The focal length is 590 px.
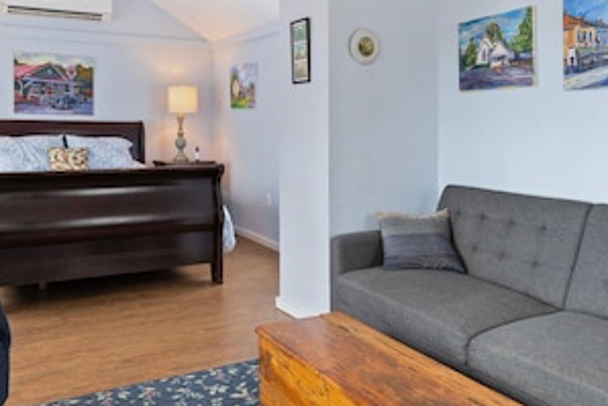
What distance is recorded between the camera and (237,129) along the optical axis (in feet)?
20.6

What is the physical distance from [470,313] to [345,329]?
513 millimetres

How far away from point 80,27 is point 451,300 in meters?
4.94

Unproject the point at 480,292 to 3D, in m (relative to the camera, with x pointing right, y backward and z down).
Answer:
(0.78, -2.71, 0.38)

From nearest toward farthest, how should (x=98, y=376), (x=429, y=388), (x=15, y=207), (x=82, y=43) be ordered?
(x=429, y=388) < (x=98, y=376) < (x=15, y=207) < (x=82, y=43)

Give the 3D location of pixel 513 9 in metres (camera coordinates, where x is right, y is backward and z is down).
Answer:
(1.12, -3.07, -1.05)

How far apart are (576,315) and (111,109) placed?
201 inches

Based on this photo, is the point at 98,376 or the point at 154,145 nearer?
the point at 98,376

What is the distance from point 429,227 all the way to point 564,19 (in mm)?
1247

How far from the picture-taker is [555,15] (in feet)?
9.37

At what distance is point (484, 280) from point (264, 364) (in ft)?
3.90

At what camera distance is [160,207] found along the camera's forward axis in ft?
14.2

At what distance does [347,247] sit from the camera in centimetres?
315

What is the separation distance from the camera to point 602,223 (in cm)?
261

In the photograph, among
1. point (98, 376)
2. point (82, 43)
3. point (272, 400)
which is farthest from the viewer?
point (82, 43)

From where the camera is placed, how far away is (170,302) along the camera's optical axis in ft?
13.1

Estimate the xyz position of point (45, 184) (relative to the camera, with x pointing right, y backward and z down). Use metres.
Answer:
(-1.71, -3.92, -0.14)

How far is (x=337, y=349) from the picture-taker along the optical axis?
222 cm

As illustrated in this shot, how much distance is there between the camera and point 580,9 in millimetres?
2712

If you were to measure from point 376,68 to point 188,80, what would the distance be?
12.0 feet

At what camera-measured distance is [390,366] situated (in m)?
2.08

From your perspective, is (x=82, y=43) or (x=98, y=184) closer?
(x=98, y=184)

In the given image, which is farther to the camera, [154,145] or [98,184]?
[154,145]
